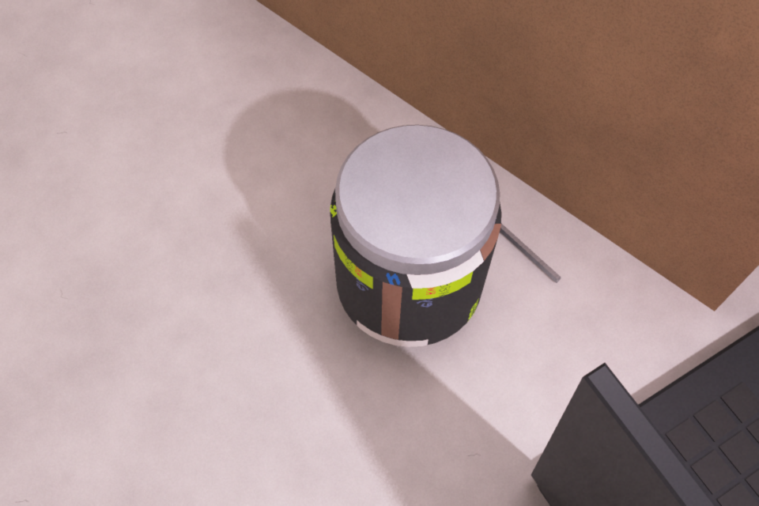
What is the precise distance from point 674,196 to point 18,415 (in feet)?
1.19

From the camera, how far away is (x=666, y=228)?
0.42 m

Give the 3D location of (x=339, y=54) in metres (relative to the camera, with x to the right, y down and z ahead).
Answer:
(-0.027, -0.135, 0.532)

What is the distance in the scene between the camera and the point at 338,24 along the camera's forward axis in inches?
19.93

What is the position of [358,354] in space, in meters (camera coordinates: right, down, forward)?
(-0.012, 0.056, 0.432)

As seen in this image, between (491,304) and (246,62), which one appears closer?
(491,304)

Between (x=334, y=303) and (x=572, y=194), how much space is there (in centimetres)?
15.5

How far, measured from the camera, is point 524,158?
0.47 meters

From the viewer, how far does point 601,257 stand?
462 millimetres

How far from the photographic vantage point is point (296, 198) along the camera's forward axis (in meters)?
0.48

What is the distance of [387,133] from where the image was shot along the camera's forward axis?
379 mm

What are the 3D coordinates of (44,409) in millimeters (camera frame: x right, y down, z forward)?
(-179, 84, 417)

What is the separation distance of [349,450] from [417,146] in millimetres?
161

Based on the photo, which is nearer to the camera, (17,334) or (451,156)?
(451,156)

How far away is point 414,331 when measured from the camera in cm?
40.9

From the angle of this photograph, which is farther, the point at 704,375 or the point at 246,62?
the point at 246,62

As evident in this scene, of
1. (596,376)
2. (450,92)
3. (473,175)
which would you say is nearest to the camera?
(596,376)

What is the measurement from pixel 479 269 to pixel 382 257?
0.172ft

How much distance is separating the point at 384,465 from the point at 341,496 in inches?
1.07

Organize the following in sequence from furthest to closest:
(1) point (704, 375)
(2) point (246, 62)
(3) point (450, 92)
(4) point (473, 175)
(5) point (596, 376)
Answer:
(2) point (246, 62) → (3) point (450, 92) → (1) point (704, 375) → (4) point (473, 175) → (5) point (596, 376)

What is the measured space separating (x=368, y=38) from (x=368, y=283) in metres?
0.19

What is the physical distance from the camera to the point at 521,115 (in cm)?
44.2

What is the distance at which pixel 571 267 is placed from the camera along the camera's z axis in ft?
1.51
